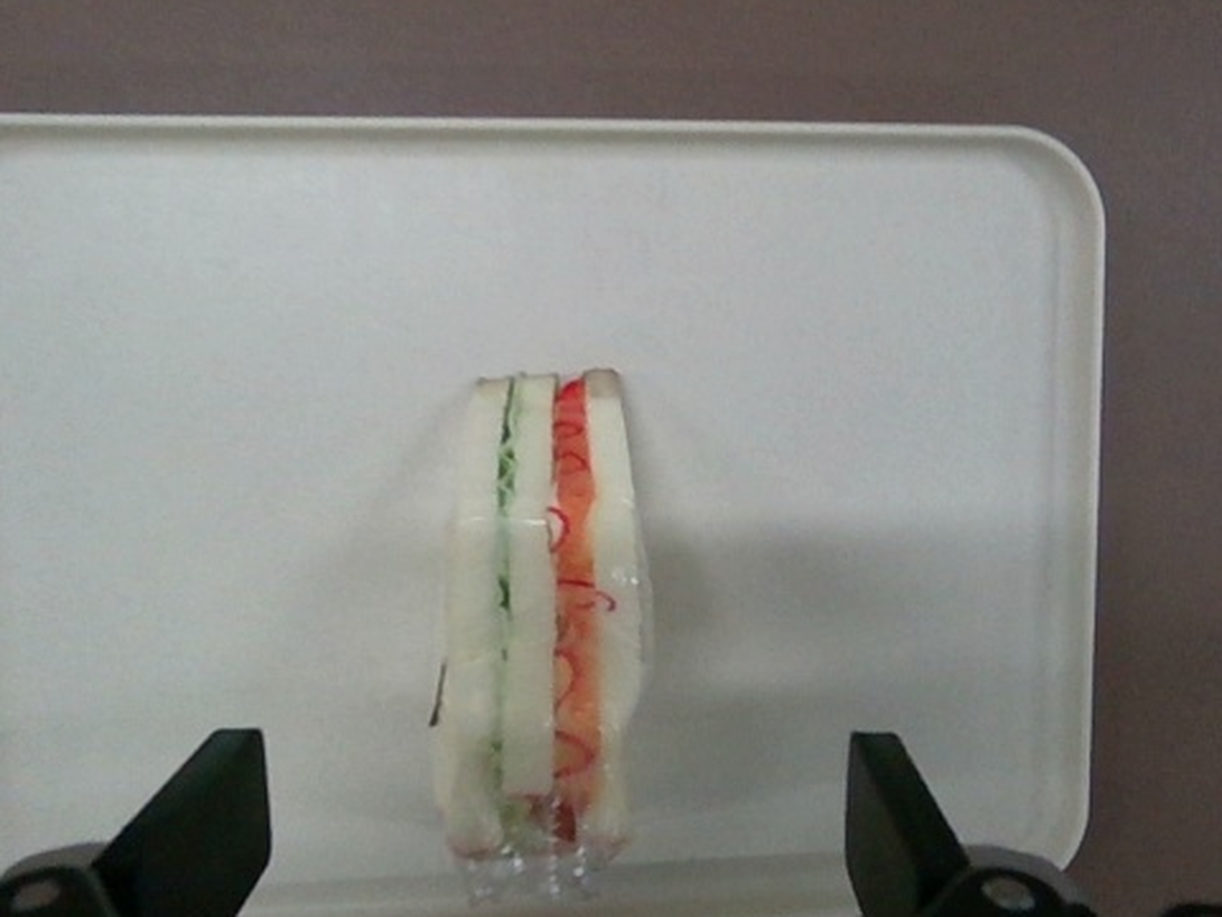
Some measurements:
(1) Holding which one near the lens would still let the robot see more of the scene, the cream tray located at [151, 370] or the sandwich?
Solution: The sandwich.
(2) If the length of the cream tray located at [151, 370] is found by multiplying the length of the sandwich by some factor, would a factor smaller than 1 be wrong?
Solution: Yes.
